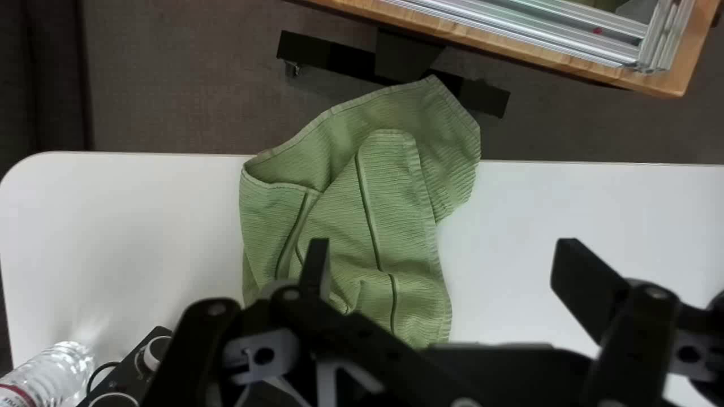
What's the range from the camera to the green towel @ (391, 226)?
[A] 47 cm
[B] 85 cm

A

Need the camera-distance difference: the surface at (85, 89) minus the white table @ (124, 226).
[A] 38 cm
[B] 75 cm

B

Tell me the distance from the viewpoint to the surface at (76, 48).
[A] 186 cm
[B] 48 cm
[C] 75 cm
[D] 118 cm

D

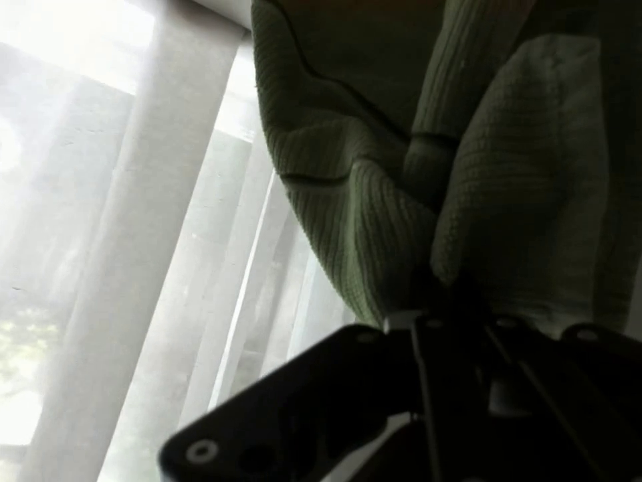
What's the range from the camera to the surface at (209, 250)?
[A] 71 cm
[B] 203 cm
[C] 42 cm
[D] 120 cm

A

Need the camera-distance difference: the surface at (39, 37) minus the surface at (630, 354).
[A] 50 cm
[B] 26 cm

A

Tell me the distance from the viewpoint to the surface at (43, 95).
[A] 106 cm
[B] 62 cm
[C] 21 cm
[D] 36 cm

B

